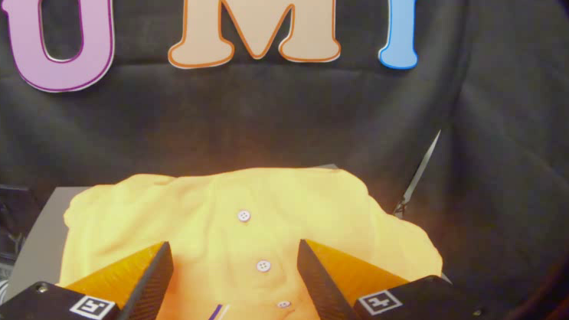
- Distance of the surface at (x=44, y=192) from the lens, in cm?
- I'd estimate 42 cm.
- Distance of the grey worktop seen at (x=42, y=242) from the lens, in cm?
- I'd estimate 15 cm.
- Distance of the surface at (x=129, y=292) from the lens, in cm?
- I'd estimate 8 cm.
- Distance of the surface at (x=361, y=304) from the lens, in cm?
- I'd estimate 8 cm.
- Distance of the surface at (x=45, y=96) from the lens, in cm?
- I'd estimate 32 cm.
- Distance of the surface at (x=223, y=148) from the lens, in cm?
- I'd estimate 53 cm.
